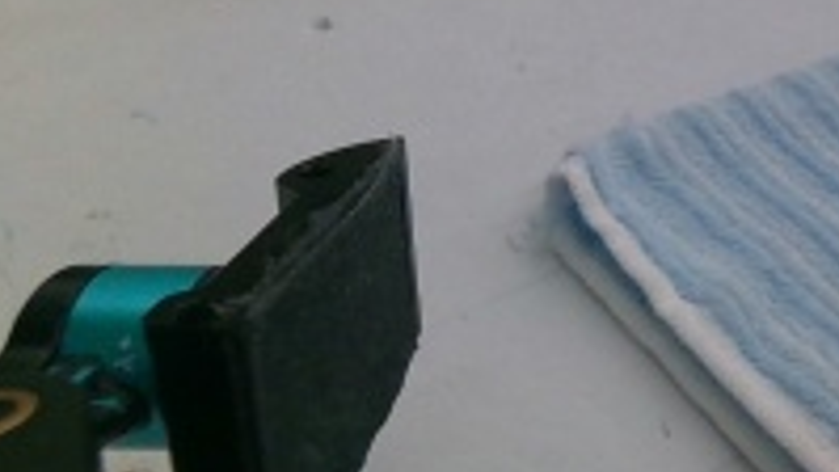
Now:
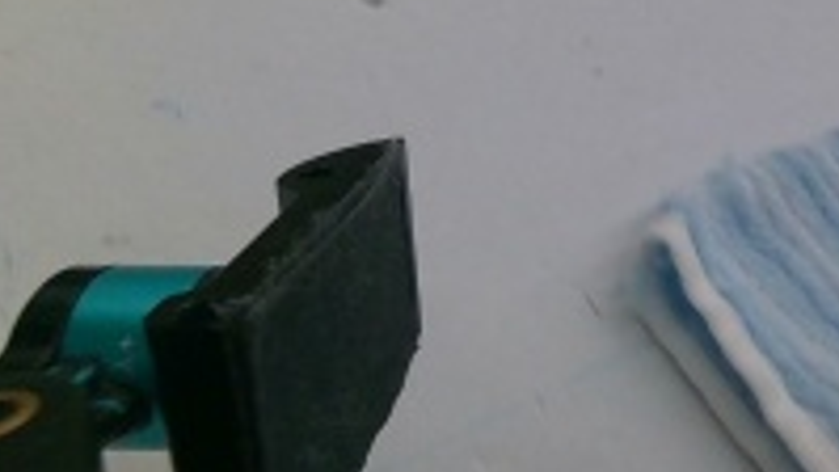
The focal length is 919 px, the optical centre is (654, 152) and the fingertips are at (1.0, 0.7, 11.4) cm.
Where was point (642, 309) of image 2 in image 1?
[555, 243]
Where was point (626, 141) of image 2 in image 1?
[539, 113]
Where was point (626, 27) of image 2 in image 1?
[545, 29]
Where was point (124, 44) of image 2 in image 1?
[107, 71]
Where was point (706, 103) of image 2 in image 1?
[612, 79]
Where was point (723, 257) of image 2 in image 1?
[622, 194]
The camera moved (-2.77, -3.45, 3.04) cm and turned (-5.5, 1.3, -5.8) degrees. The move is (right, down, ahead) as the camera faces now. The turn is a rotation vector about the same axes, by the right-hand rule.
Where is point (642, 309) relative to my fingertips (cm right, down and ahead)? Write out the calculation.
In image 1: (555, 243)
Lens distortion: small
Corrected for the turn = (555, 243) rotated by (5.5, -1.3, 5.8) degrees = (530, 143)
Parallax in y = 143 - 309 = -166 px
Pixels from centre = 143 - 152 = -9 px
Depth = (focal length · move down - pixels from centre · move ahead) / parallax = (919 · (-3.45) - (-9) · 3.04) / (-166) = (-3170.55 - (-27.36)) / (-166) = -3143.19 / (-166) = 18.9 cm
Right of the camera = (x - centre x) · depth / focal length = (642 - 654) · 18.9 / 919 = -0.2 cm
Down from the camera = (y - centre y) · depth / focal length = (309 - 152) · 18.9 / 919 = 3.2 cm
Offset = (right, down, depth) - fingertips = (-0.2, 3.2, 18.9) - (1.0, 0.7, 11.4) = (-1.2, 2.5, 7.5) cm
If I closed now, would that point be between the fingertips? no
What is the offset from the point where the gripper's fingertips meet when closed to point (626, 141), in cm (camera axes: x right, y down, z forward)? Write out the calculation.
In image 1: (539, 113)
Lens distortion: small
Corrected for the turn = (539, 113) rotated by (5.5, -1.3, 5.8) degrees = (526, 11)
Parallax in y = 11 - 141 = -130 px
Pixels from centre = 11 - 152 = -141 px
Depth = (focal length · move down - pixels from centre · move ahead) / parallax = (919 · (-3.45) - (-141) · 3.04) / (-130) = (-3170.55 - (-428.64)) / (-130) = -2741.91 / (-130) = 21.1 cm
Right of the camera = (x - centre x) · depth / focal length = (626 - 654) · 21.1 / 919 = -0.6 cm
Down from the camera = (y - centre y) · depth / focal length = (141 - 152) · 21.1 / 919 = -0.3 cm
Offset = (right, down, depth) - fingertips = (-0.6, -0.3, 21.1) - (1.0, 0.7, 11.4) = (-1.6, -1.0, 9.7) cm
If I closed now, would that point be between the fingertips? no
